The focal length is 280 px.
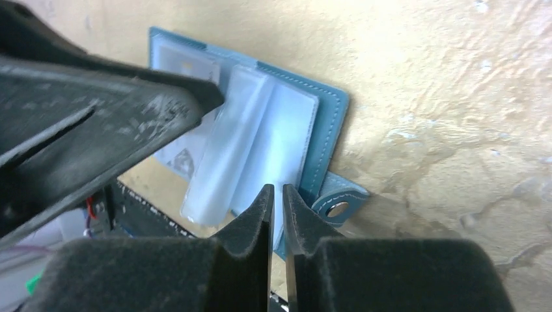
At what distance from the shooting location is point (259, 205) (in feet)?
0.360

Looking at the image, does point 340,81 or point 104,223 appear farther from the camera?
point 104,223

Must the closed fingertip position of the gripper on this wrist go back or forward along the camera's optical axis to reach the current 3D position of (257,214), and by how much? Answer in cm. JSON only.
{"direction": "back", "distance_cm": 4.9}

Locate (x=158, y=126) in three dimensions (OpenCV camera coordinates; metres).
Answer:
(-0.044, -0.012, 0.101)

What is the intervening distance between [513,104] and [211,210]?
0.520 ft

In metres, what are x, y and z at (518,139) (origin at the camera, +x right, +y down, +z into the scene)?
(0.079, -0.007, 0.093)

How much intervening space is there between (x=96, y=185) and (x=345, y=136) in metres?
0.104

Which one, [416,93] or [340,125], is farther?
[340,125]

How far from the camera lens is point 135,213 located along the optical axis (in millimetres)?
337

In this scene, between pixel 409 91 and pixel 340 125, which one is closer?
pixel 409 91

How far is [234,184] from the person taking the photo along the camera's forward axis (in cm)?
17.7

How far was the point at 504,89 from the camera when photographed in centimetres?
9.2

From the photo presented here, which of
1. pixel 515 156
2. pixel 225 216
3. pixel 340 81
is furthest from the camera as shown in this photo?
pixel 225 216

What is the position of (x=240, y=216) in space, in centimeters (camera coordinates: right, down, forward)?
(-1.4, 1.9, 9.8)

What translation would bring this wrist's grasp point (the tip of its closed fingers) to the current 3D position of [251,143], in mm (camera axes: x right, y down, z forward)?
(-16, -25, 14)

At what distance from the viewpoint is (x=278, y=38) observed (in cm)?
14.6

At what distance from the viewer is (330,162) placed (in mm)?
143

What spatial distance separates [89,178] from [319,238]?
0.280 ft

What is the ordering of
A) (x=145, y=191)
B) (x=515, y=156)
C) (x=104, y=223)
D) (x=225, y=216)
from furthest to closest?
(x=104, y=223), (x=145, y=191), (x=225, y=216), (x=515, y=156)

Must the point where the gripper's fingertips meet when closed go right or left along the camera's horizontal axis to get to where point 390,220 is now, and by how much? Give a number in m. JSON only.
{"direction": "right", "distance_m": 0.052}

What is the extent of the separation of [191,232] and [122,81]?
196 millimetres

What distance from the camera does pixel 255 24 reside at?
15.3cm

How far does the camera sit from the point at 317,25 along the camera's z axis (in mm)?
130

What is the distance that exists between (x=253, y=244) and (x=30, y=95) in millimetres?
90

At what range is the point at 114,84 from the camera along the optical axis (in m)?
0.095

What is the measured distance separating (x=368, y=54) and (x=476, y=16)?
0.039m

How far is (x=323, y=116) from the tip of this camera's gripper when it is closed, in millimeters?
45
